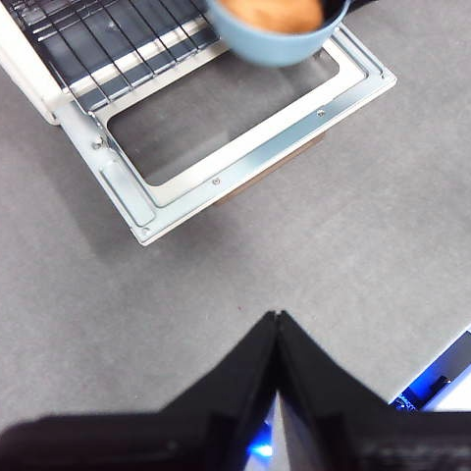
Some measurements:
Q1. wrist view, how much up or down to line the jaws with the orange-brown potato? Answer in millimeters. Return JSON. Use signs: + is down.
A1. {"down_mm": -112}

Q2. Estimate how far the oven sits to the left or right of the gripper tips. Answer in millimeters. Return JSON. Positive means right.
A2. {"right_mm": -108}

Q3. how far forward must the claw go to be level with the orange-brown potato
Answer in millimeters. Return JSON.
A3. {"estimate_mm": 342}

Q4. how far till the fingertips are even with the oven
Answer in millimeters. Return JSON.
A4. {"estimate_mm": 376}

Q5. Compute the up-down displacement of the oven from the gripper's pointing axis in the gripper's own frame. Answer in millimeters. Return JSON. Positive means down.
A5. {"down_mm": -18}

